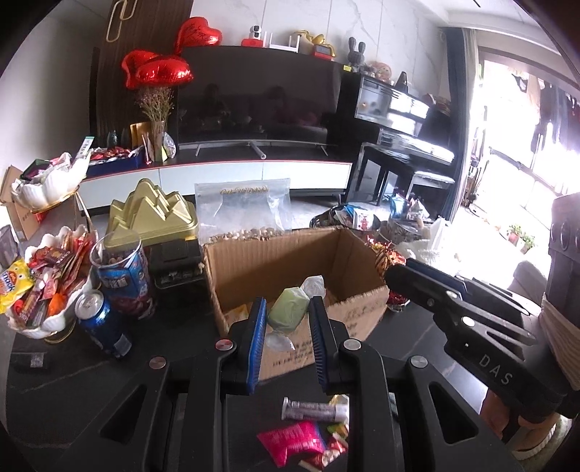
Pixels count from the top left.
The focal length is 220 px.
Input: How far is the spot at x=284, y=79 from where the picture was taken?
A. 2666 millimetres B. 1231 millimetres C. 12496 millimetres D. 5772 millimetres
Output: B.
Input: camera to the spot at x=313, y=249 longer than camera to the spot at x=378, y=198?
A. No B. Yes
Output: A.
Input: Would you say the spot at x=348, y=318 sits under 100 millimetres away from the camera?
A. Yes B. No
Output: B.
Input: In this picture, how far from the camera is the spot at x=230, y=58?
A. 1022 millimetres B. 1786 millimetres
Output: A.
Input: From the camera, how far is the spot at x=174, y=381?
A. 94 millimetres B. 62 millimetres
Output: B.
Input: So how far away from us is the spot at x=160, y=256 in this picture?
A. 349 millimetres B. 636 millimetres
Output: A.
